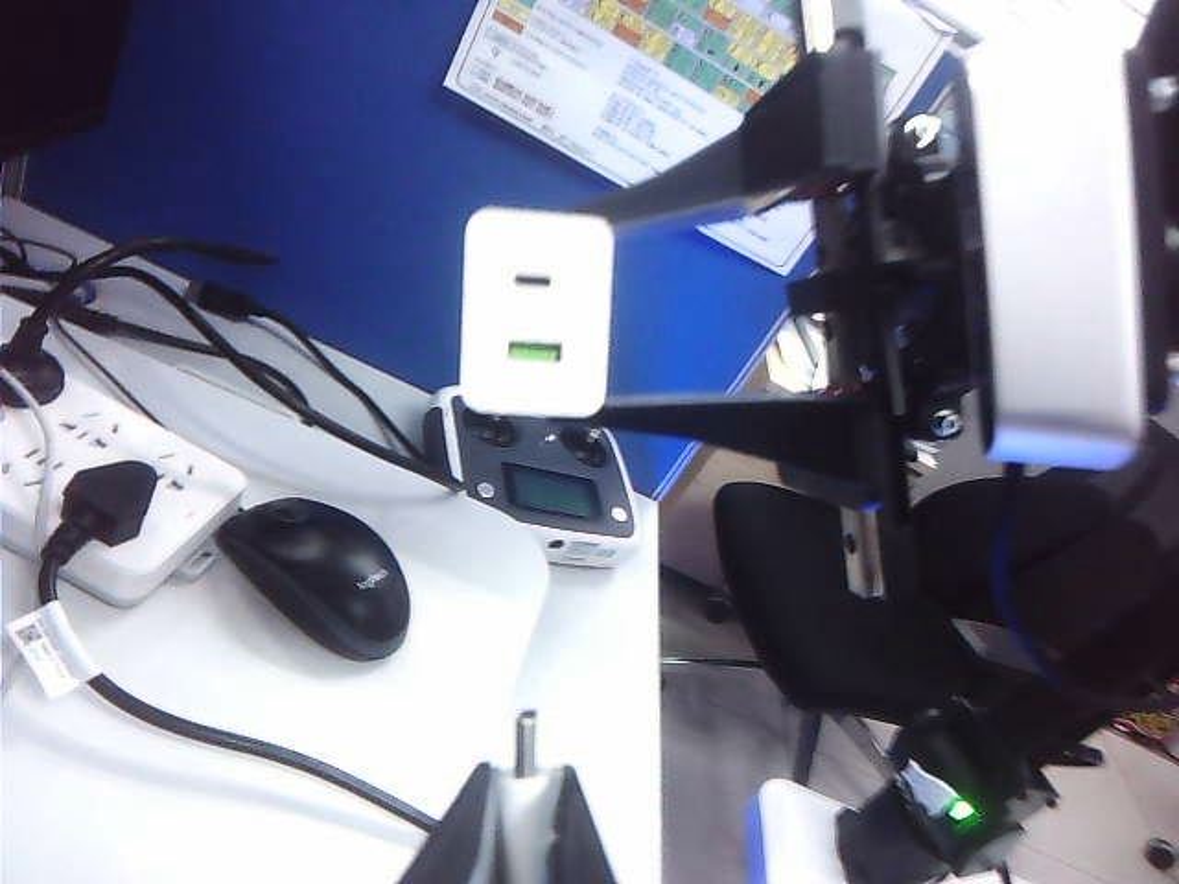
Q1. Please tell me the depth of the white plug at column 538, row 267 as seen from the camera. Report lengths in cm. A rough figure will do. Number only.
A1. 18

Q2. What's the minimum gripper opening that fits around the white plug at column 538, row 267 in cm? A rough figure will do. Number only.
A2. 3

